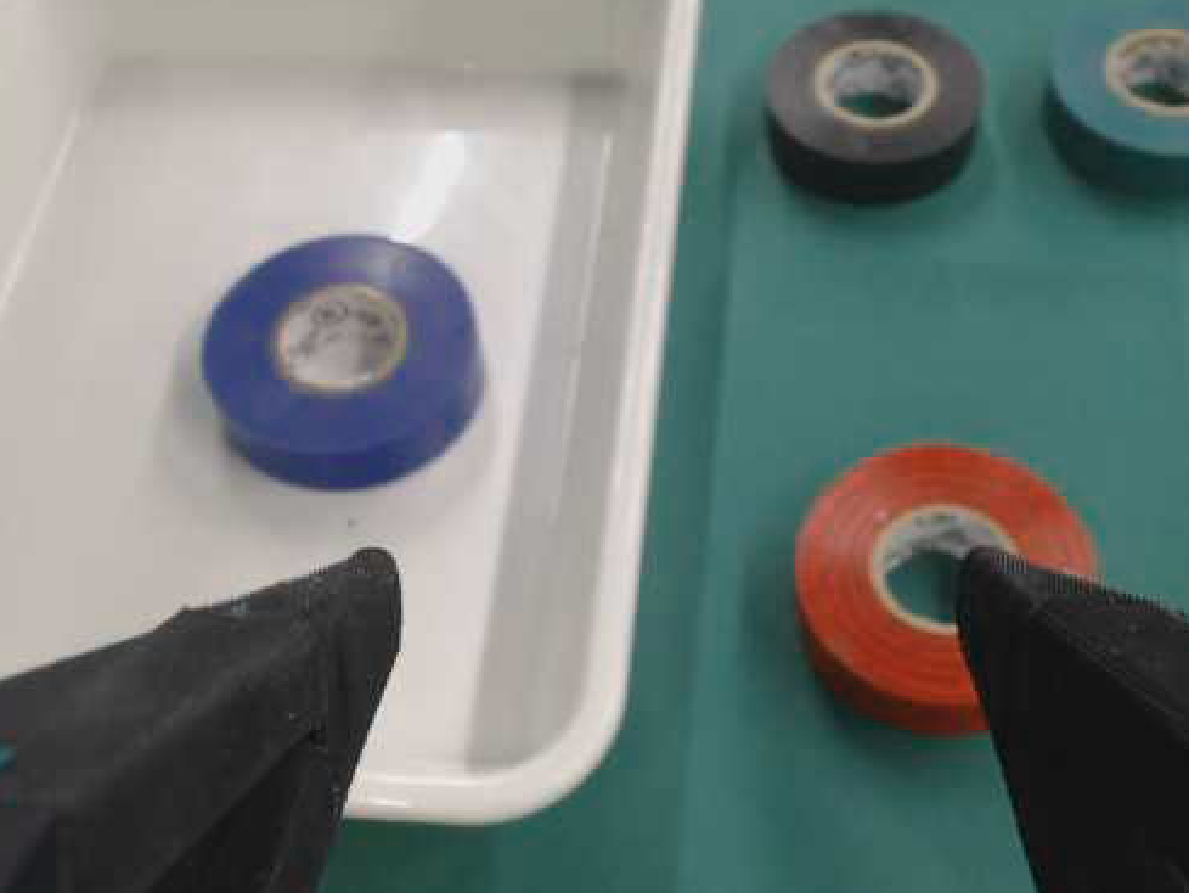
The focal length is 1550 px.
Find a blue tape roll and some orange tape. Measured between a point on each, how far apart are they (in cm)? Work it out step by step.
Blue tape roll: pixel (341, 351), depth ≈ 43.5 cm
Orange tape: pixel (913, 500), depth ≈ 39.2 cm
Offset in the image plane ≈ 15.9 cm
Depth offset = 43.5 - 39.2 = 4.3 cm
Straight-line distance = sqrt(offset in the image plane^2 + depth offset^2) = sqrt(15.9^2 + 4.3^2) = 16.5 cm
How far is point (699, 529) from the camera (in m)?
0.411
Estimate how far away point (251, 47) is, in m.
0.507
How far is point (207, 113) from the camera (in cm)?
49.9
